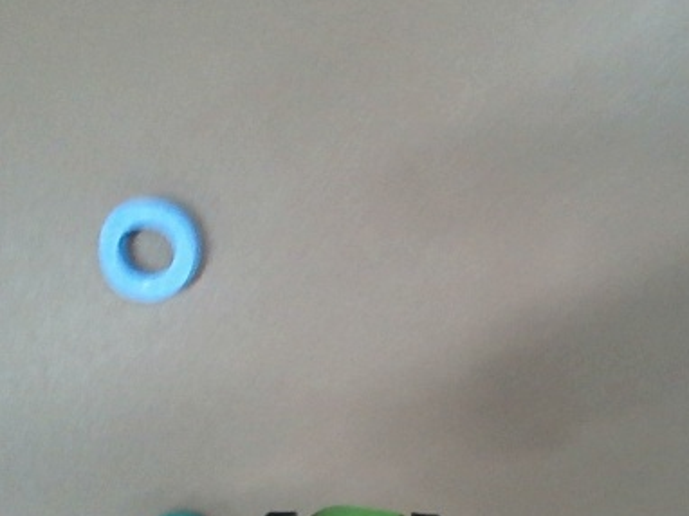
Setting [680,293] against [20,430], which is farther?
[20,430]

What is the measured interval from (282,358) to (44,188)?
9.7 cm

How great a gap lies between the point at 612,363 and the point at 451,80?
0.11 metres

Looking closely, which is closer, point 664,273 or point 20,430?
point 664,273

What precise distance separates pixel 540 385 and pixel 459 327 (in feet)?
0.11

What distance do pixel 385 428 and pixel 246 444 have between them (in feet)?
0.16

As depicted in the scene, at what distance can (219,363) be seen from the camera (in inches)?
9.51

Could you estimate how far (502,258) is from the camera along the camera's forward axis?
231 mm

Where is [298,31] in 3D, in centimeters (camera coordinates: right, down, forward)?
(-1.4, -7.2, 23.2)

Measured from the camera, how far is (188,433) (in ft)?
0.80

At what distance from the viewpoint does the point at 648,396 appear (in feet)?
0.76

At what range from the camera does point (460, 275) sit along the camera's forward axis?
0.23 m

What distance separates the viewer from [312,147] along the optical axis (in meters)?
0.23

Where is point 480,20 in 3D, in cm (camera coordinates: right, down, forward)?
(4.4, -7.6, 22.7)

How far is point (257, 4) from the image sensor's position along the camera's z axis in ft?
0.76

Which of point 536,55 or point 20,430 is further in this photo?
point 20,430

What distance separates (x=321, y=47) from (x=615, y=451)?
0.17 metres

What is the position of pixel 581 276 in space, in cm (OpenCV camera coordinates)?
(8.0, 0.6, 23.0)

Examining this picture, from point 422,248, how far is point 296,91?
66 millimetres

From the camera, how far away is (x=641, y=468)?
9.13 inches

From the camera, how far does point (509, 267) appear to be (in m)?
0.23
